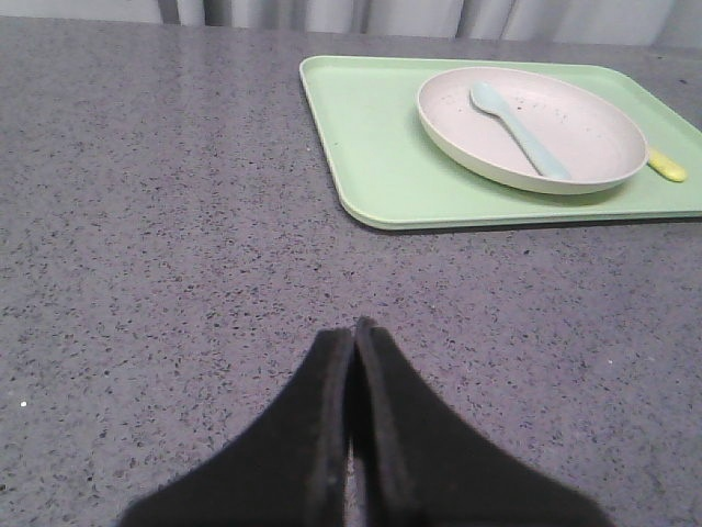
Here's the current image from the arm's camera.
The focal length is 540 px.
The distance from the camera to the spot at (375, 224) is 36.2 centimeters.
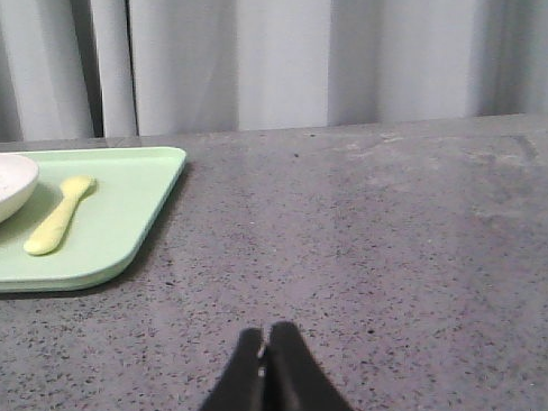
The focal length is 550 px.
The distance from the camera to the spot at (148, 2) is 61.3 centimeters.
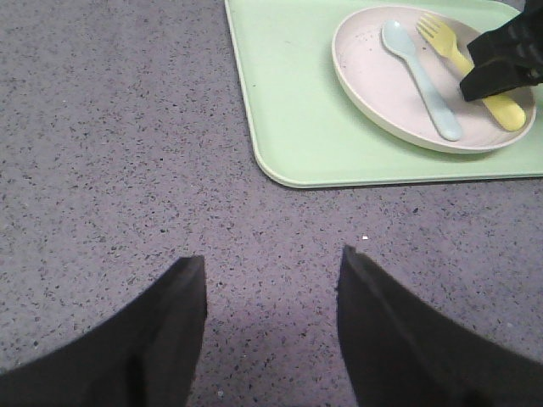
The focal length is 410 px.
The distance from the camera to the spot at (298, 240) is 29.6 centimeters.
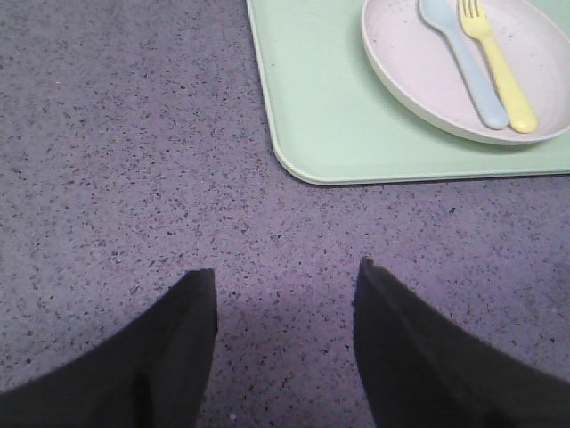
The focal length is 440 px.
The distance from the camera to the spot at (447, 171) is 32.3 centimeters.
